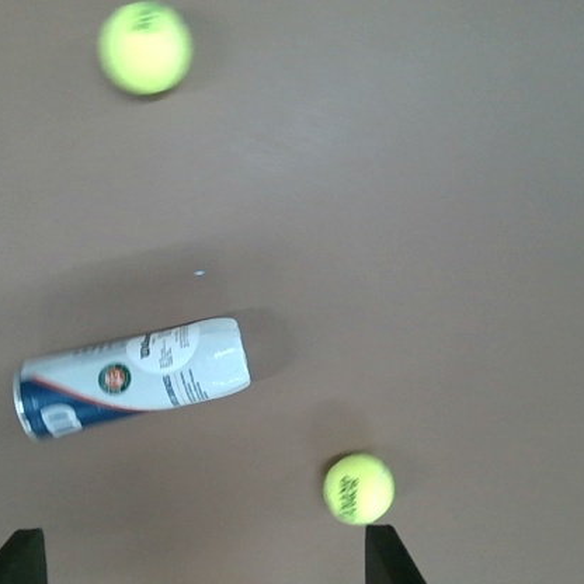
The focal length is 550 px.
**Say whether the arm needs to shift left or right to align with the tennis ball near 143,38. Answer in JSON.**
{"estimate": "left"}

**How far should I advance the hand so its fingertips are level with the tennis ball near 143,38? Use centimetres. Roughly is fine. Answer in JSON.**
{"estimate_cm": 30}

